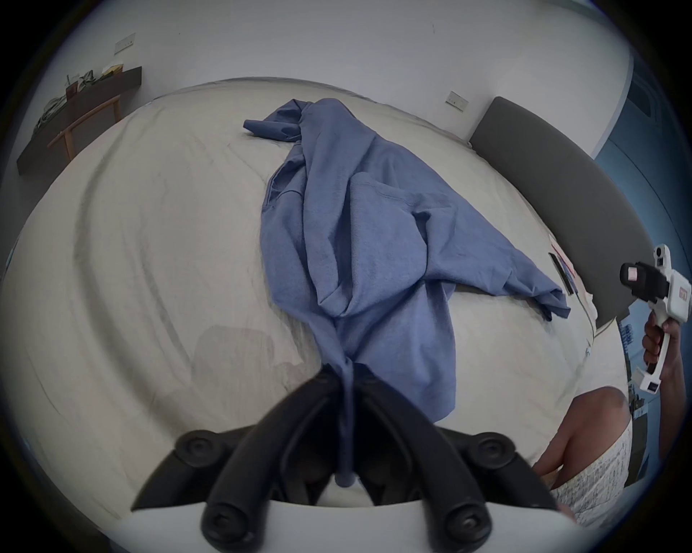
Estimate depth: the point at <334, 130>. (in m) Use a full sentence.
The z-distance from the camera to the point at <334, 130> is 0.230 m.

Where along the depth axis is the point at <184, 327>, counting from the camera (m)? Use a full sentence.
The range from the camera to the point at <184, 327> is 0.104 m.

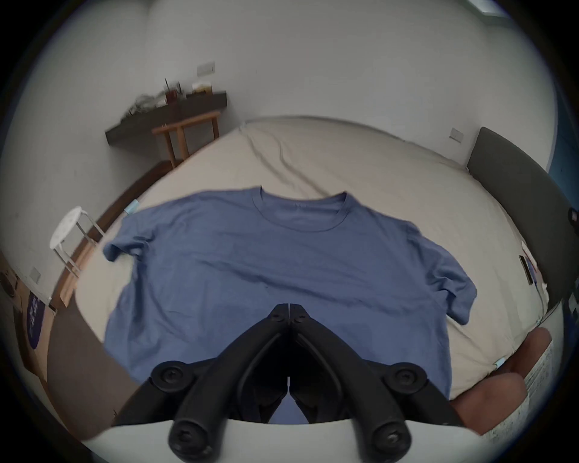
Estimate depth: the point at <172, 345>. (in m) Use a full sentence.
The z-distance from the camera to the point at <172, 345> is 0.146 m.

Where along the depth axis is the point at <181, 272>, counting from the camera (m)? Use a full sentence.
The range from the camera to the point at <181, 272> is 0.220 m.

